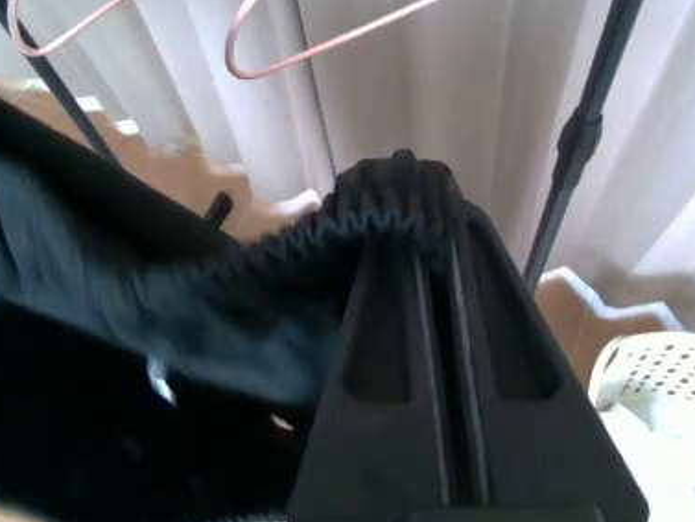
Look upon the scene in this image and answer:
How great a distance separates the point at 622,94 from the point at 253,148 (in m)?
0.738

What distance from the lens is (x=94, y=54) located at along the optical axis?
129.4cm

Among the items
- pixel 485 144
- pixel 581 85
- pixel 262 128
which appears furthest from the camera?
pixel 262 128

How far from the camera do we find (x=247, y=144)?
124.3 centimetres

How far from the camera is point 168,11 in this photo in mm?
1019

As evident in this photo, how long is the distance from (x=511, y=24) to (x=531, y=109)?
147 millimetres

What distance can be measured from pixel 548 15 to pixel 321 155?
0.524 meters

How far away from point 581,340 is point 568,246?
0.696 ft

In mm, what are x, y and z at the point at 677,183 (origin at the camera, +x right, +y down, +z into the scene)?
(499, -117, 863)

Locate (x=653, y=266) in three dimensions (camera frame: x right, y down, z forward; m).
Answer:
(0.570, 0.011, 1.071)

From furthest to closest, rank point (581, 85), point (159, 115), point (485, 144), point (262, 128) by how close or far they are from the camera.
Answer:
1. point (159, 115)
2. point (262, 128)
3. point (485, 144)
4. point (581, 85)

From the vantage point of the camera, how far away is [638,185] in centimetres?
93.2

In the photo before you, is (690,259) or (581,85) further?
(690,259)

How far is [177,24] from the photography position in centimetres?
104.3

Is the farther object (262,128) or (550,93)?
(262,128)

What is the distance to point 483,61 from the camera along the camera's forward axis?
33.29 inches

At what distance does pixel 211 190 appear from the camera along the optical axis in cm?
152.3

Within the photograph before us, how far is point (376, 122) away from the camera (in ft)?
3.437

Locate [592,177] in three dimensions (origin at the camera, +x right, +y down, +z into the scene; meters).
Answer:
(0.415, -0.140, 0.977)

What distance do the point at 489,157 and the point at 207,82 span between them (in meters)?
0.565

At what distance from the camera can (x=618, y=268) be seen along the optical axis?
1.135 m

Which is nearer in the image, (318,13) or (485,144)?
(318,13)

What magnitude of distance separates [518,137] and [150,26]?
68.9 cm
